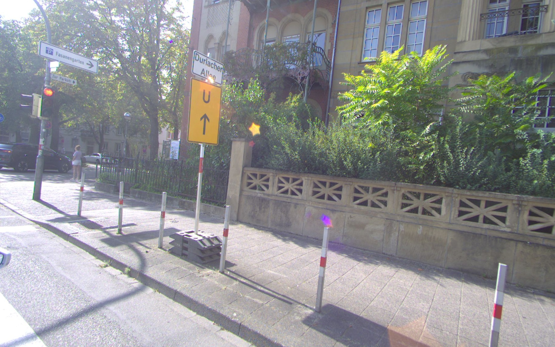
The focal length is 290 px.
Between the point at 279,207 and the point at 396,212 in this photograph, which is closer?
the point at 396,212

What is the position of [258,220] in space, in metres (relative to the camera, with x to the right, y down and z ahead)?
(-0.51, 0.92, 7.04)

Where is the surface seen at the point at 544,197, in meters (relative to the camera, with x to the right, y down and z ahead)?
(4.20, 0.24, 4.51)

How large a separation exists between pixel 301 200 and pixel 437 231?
2728mm

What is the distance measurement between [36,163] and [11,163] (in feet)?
33.1

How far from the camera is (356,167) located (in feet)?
19.1

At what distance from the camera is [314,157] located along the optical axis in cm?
664

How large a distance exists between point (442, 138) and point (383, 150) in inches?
56.2

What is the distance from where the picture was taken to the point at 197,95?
163 inches

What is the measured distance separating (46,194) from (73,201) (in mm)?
1718

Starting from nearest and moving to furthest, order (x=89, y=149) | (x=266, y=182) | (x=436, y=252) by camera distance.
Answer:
(x=436, y=252) < (x=266, y=182) < (x=89, y=149)

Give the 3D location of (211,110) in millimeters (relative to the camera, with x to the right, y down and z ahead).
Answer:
(-1036, -1044, 4387)

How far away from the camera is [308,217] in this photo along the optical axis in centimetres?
635

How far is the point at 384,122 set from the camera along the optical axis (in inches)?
241

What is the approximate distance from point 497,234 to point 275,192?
4.31m

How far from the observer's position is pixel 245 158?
732 cm

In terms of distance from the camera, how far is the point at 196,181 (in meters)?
9.08

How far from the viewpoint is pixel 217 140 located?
4569 mm

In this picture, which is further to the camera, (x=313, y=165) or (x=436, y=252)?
(x=313, y=165)

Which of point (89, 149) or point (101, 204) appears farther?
point (89, 149)

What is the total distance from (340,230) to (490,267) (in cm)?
257

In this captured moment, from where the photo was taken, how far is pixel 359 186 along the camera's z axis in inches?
230

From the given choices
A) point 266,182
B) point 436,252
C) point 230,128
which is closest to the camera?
point 436,252
